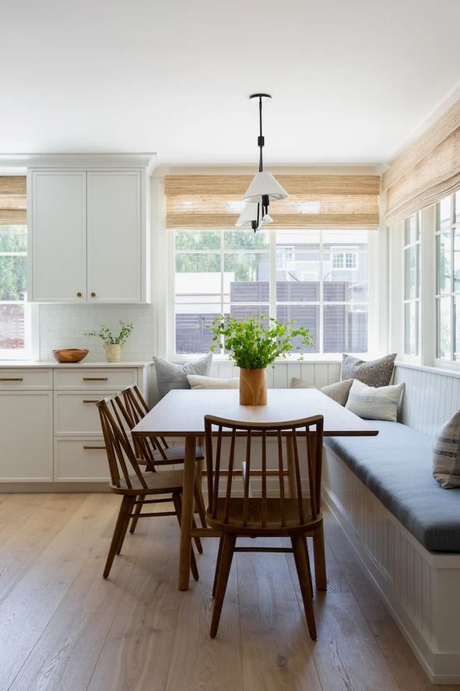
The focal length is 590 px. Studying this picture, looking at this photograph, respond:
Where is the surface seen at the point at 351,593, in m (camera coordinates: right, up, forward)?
(0.55, -1.12, 2.69)

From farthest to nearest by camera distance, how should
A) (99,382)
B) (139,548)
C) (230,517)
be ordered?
1. (99,382)
2. (139,548)
3. (230,517)

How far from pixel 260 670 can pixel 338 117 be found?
317 centimetres

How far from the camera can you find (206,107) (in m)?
3.61

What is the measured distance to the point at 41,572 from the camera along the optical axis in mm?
2947

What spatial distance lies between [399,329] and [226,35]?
9.06 feet

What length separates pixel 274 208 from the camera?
486 centimetres

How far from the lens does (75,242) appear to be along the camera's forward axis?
4590 millimetres

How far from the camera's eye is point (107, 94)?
11.2 ft

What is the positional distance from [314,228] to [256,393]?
213 centimetres

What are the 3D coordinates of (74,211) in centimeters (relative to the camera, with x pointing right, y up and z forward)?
(-120, 104, 459)

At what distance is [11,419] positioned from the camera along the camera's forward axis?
4.41 meters

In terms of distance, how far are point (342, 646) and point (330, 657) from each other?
10 centimetres

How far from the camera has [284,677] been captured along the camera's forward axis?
2.02 meters

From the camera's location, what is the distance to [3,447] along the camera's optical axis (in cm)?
441

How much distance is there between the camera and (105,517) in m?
3.84

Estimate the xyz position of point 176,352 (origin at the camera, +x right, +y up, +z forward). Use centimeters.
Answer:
(-45, -6, 501)

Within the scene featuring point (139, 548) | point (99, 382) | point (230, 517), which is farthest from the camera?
point (99, 382)

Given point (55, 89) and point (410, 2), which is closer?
point (410, 2)

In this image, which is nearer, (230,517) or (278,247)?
(230,517)

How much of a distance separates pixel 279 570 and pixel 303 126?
2777mm

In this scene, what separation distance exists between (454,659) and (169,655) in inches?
39.1
